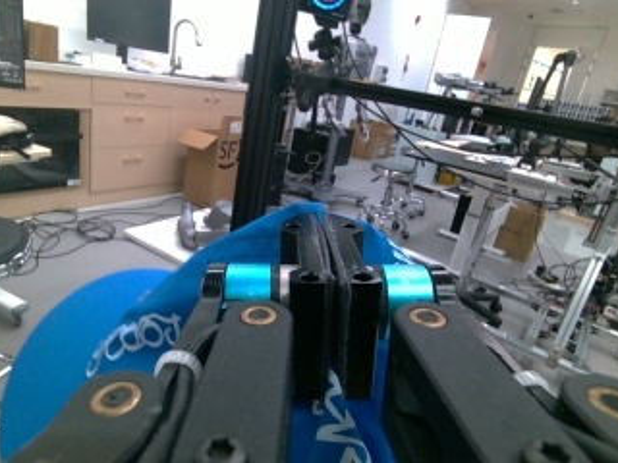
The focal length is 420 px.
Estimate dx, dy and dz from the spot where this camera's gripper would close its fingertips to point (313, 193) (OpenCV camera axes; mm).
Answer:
(31, -322, 3404)

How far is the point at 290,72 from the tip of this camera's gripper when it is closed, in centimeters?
112.1

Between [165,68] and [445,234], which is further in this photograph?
[445,234]

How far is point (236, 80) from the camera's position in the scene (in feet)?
11.442

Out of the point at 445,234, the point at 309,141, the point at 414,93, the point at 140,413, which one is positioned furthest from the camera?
the point at 309,141

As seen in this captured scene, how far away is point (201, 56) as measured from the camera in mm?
3257

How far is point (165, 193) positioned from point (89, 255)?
1.060m

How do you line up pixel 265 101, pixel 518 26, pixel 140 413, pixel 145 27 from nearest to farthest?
pixel 140 413 → pixel 265 101 → pixel 145 27 → pixel 518 26

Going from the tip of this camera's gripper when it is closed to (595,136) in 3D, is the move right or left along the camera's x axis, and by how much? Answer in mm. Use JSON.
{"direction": "right", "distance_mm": 516}

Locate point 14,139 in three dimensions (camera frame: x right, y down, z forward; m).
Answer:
(-0.918, -0.286, 1.233)

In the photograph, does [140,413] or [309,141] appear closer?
[140,413]

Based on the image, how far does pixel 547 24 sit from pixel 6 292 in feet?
19.713

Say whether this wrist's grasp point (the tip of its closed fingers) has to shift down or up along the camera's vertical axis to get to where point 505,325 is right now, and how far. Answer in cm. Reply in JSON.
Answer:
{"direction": "down", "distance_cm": 46.3}

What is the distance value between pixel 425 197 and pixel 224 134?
7.845 feet

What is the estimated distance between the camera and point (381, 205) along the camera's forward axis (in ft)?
10.875

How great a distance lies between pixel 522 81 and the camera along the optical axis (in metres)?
5.107

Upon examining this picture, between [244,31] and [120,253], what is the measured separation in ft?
7.735

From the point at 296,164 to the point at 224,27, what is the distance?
125.6cm

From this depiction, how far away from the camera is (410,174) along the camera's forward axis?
126.64 inches

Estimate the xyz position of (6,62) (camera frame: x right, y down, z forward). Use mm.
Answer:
(-1056, -591, 1377)

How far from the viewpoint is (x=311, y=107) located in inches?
141.28

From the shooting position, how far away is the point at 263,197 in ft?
4.362

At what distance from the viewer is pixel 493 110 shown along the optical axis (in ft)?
2.872

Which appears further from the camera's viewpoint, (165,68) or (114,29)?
(165,68)

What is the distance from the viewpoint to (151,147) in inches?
108.66

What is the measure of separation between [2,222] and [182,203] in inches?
78.42

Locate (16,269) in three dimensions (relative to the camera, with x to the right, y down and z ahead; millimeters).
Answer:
(-622, 80, 842)
